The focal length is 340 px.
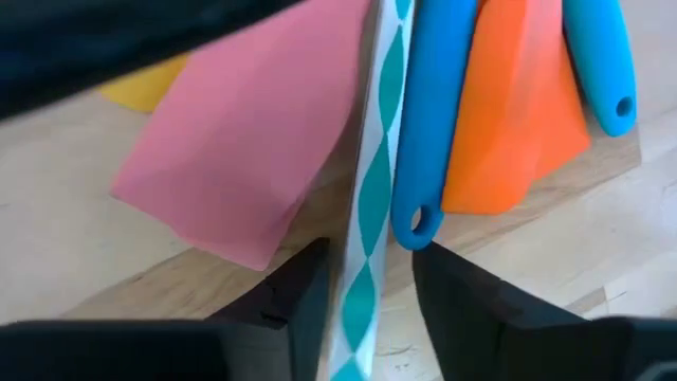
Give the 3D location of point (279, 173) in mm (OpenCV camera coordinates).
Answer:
(-16, -6, 92)

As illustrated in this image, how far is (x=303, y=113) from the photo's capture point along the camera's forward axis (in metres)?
0.087

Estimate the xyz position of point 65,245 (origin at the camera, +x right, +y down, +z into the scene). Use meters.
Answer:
(-0.077, 0.014, 0.094)

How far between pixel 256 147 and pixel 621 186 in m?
0.137

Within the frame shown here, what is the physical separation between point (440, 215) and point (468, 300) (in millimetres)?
31

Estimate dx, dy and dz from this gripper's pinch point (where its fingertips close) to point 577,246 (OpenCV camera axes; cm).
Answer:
(8.3, 0.2, 2.4)

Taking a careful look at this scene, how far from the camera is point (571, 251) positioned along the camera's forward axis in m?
0.134

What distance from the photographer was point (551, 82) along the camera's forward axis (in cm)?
9.5

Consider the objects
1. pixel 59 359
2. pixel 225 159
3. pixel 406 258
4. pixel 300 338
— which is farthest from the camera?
pixel 406 258

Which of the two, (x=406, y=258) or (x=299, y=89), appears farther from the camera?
(x=406, y=258)

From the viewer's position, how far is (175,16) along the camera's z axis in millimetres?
79

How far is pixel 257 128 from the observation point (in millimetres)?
86

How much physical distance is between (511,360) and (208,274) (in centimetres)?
8.5

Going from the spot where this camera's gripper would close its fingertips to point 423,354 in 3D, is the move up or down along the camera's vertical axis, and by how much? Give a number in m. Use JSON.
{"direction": "down", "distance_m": 0.043}

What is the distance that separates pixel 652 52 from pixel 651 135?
30 millimetres

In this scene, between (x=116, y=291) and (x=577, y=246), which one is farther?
(x=577, y=246)

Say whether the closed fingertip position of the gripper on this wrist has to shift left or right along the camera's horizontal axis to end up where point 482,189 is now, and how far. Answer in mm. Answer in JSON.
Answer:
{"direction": "right", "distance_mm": 28}

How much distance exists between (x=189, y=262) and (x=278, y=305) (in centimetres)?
5.2

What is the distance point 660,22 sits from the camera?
11.5cm

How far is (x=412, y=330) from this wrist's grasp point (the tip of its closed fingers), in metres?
0.040

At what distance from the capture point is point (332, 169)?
10.4 centimetres

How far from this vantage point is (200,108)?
0.082 meters

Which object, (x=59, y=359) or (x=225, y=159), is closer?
(x=59, y=359)

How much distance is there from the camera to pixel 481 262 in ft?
0.412

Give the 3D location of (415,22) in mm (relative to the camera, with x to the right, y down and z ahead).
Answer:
(18, -41, 81)

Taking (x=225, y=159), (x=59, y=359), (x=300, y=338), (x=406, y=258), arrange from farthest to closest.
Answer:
1. (x=406, y=258)
2. (x=225, y=159)
3. (x=300, y=338)
4. (x=59, y=359)
